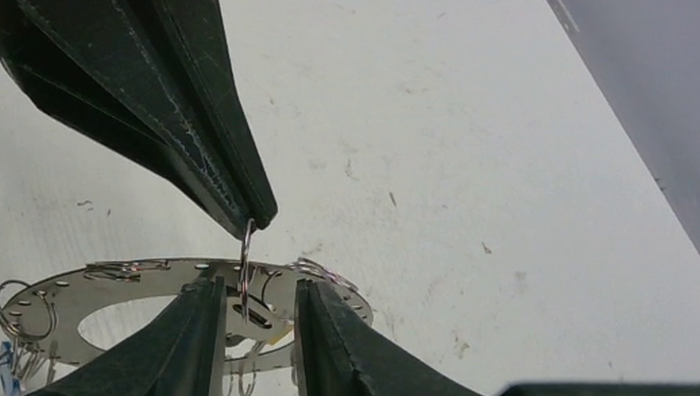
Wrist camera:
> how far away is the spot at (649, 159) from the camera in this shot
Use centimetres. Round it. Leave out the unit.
71
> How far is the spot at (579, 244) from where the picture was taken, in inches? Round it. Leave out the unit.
22
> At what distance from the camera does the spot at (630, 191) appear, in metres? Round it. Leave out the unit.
0.65
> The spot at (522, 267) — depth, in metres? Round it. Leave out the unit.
0.52
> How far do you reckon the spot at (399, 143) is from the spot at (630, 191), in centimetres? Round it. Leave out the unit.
28
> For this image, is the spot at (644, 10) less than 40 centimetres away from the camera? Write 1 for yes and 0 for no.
0
